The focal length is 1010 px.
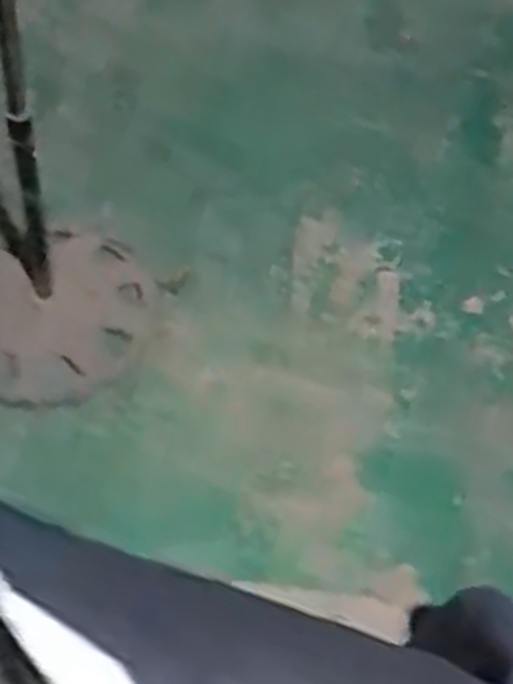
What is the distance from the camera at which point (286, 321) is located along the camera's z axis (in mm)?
1457

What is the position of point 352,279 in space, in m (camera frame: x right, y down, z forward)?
(0.142, -0.095, 1.495)

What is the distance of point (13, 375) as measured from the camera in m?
1.363

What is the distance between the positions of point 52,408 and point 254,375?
273mm

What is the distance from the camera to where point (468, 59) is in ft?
5.948

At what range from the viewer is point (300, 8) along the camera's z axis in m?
1.822

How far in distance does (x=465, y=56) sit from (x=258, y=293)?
0.687 m

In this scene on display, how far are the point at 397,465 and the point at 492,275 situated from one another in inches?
14.15

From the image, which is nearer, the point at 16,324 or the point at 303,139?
the point at 16,324

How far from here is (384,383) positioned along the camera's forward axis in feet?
4.642

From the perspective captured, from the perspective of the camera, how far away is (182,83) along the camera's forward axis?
5.932ft

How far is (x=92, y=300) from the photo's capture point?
1439 millimetres

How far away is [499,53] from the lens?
1.818 metres

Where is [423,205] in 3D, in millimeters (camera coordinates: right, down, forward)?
(274, -224, 1635)

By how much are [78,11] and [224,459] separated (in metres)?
0.896

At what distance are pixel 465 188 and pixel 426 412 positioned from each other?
0.455 m

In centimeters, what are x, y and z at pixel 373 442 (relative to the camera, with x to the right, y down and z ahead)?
(15.6, 12.9, 136.3)

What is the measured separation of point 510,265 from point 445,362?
0.718ft

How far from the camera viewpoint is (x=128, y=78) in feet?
5.907
